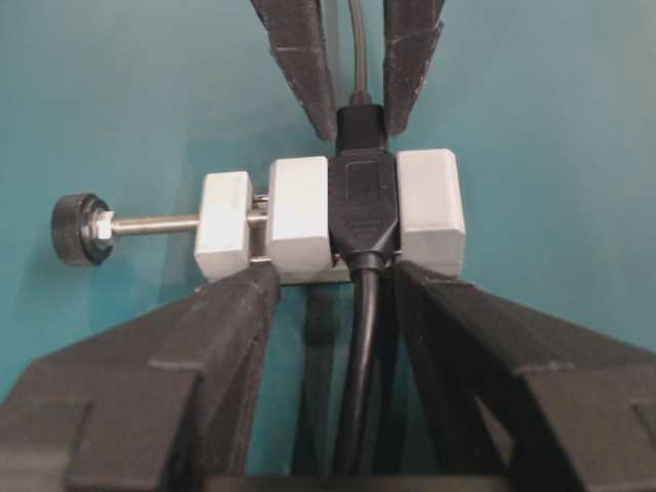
What is the distance between the camera and the screw knob @ (x=81, y=231) (mm)? Leave out the unit.
146
distance from camera to the female connector @ (x=333, y=214) (mm)? Leave out the unit.
155
Which one is closer to the lens, the point at (x=98, y=394) or the point at (x=602, y=327), in this image?
point at (x=98, y=394)
What's the spatial distance between the screw knob @ (x=81, y=231) and the female connector @ (x=333, y=214) (mm)? Leave out the unit.
58
Work out how far the point at (x=294, y=423) is from the camera's viewpoint. Answer in mm. Leave out the unit.
138
What is the Euclidean distance between the point at (x=460, y=356) and the point at (x=602, y=327) (mm)? Leave out the unit.
59
